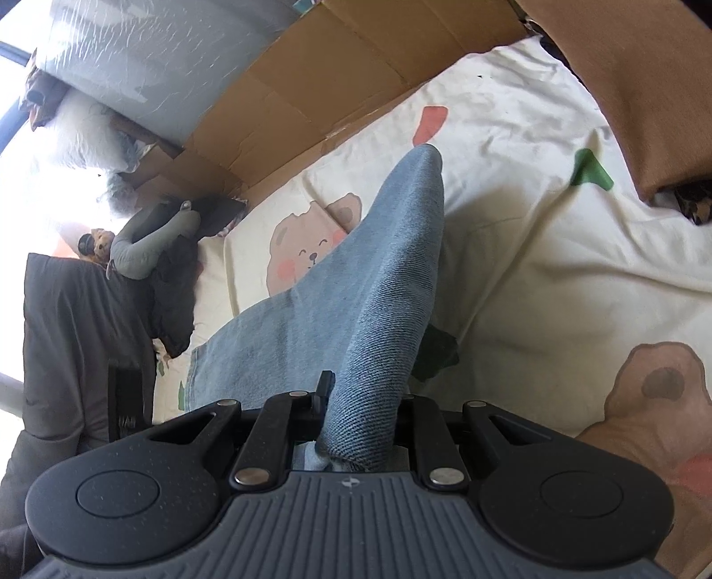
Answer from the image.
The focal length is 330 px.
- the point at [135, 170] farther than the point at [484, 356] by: 44.3cm
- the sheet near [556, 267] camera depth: 21.8cm
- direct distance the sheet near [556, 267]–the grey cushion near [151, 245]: 78.5cm
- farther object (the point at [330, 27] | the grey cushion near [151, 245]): the grey cushion near [151, 245]
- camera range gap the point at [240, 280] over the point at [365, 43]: 17.3cm
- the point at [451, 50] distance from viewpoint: 37.6cm
